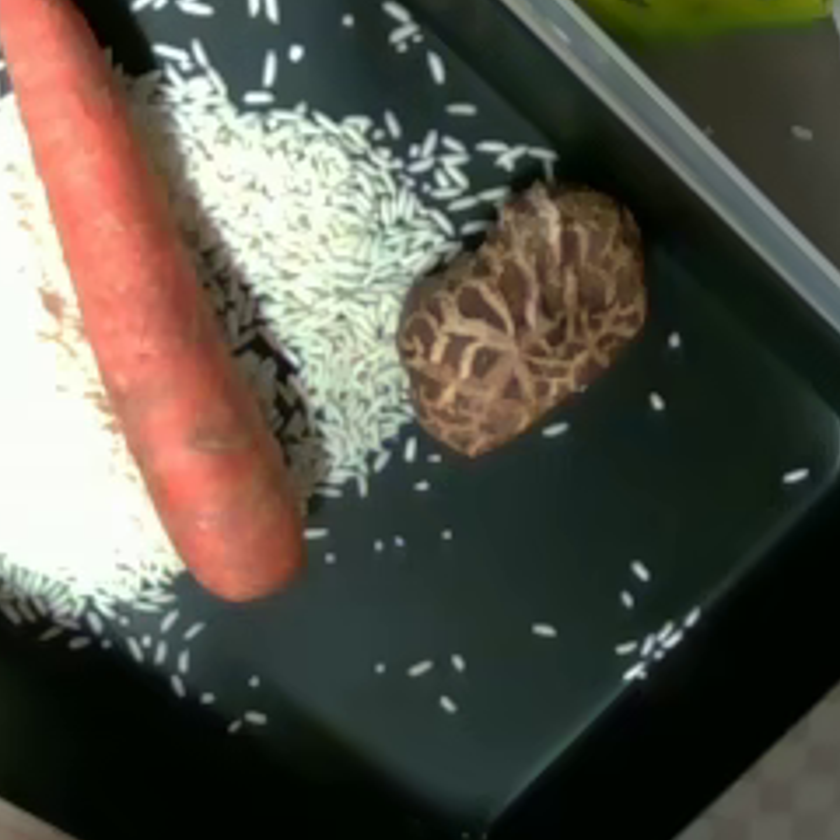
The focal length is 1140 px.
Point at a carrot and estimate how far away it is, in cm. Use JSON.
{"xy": [208, 456], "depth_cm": 22.9}
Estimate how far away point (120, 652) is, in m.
0.273
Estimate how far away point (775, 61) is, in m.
0.254
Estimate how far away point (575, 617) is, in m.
0.293
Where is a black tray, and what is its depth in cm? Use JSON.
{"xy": [411, 834], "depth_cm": 30.8}
